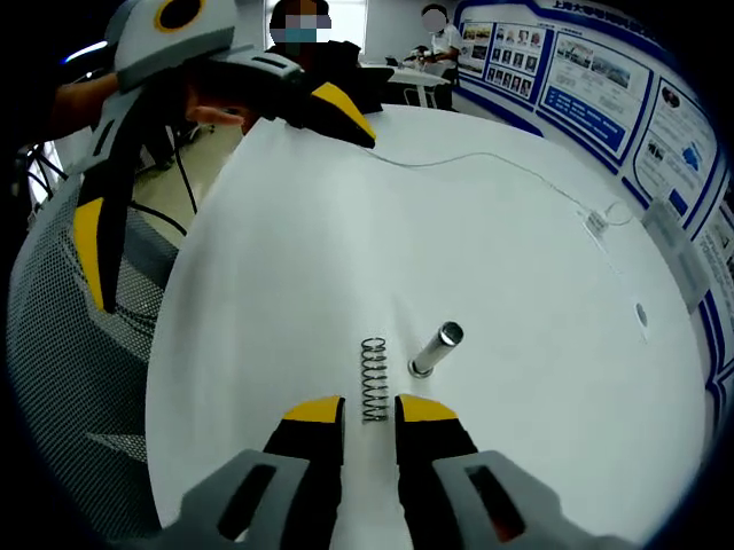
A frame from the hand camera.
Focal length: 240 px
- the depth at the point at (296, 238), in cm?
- I'd estimate 20.7 centimeters.
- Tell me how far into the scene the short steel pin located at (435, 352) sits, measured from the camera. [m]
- 0.110 meters.
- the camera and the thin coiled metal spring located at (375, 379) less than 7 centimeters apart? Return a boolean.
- false
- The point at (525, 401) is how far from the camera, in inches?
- Somewhere near 5.2 inches.
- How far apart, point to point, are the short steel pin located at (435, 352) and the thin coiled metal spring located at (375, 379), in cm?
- Around 5.0 centimeters.
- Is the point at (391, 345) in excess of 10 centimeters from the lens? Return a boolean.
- true
